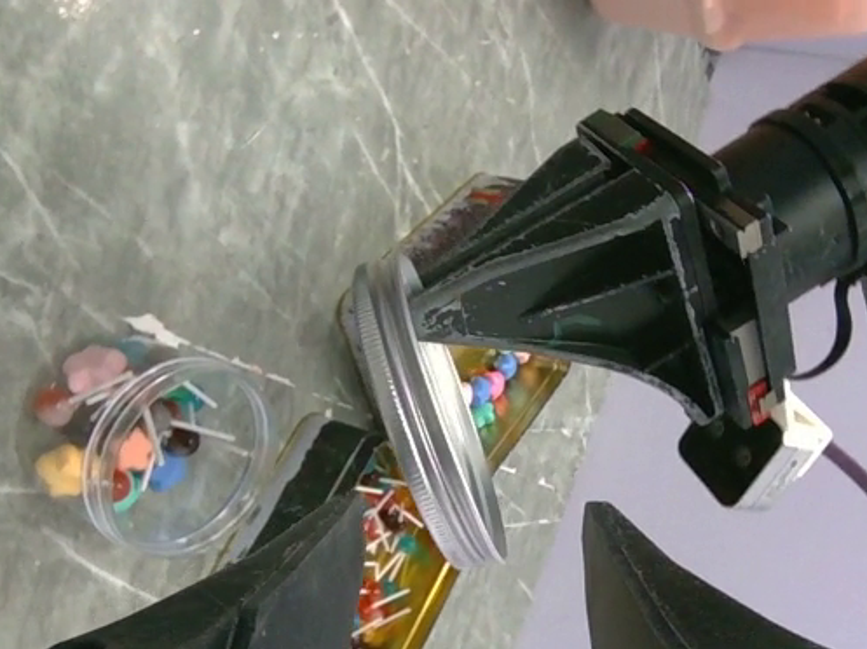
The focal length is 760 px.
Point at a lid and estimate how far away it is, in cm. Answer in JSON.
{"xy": [410, 370], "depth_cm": 21.0}
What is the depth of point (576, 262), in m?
0.22
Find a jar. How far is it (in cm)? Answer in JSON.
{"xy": [168, 449], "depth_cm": 34.1}
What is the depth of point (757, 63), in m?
0.89
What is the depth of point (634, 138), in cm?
22.7
